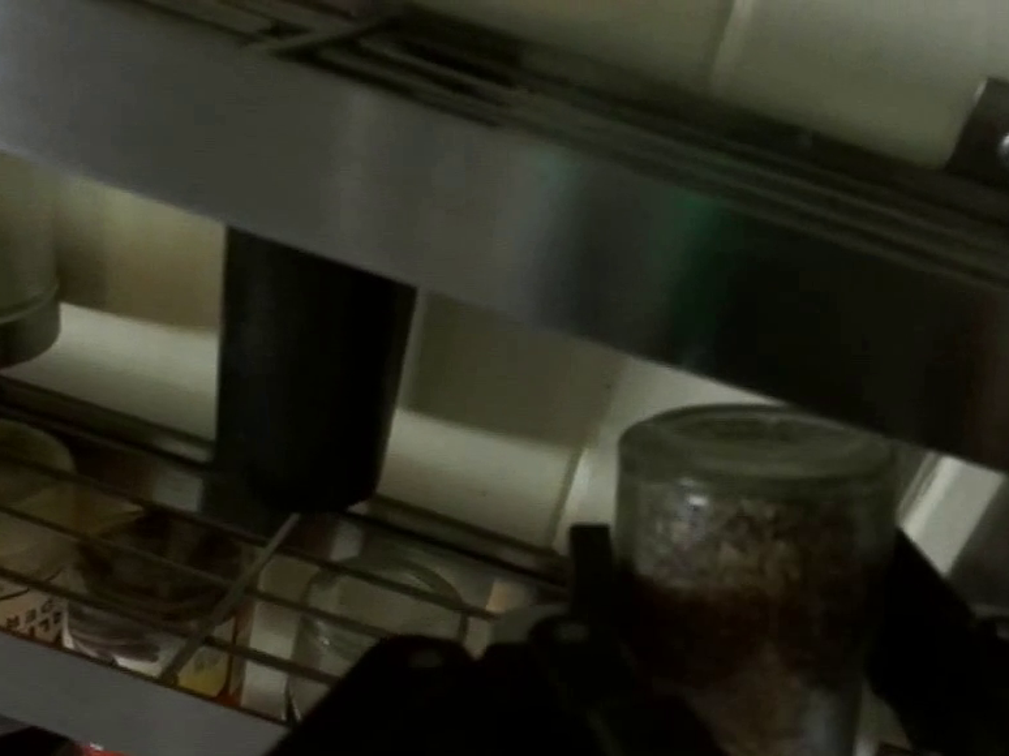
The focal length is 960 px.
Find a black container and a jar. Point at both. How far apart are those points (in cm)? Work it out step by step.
Black container: pixel (314, 336), depth ~ 18.5 cm
Jar: pixel (754, 523), depth ~ 13.5 cm
Difference across the image ~ 8.2 cm
Depth difference = 18.5 - 13.5 = 5.0 cm
Straight-line distance = sqrt(difference across the image**2 + depth difference**2) = sqrt(8.2**2 + 5.0**2) = 9.6 cm
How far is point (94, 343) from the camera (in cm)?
25.3
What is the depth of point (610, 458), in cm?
24.4
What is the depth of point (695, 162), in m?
0.18
